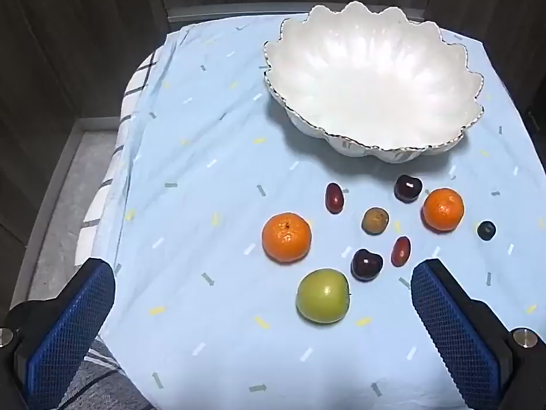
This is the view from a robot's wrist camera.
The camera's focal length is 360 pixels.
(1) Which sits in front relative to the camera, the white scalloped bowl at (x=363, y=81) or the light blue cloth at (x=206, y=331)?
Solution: That would be the light blue cloth.
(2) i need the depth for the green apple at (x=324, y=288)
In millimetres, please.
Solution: It's roughly 286 mm from the lens.
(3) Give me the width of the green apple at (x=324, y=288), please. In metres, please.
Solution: Around 0.045 m across.
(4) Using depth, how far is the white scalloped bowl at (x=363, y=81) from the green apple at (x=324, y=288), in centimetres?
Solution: Straight line: 31.3 cm.
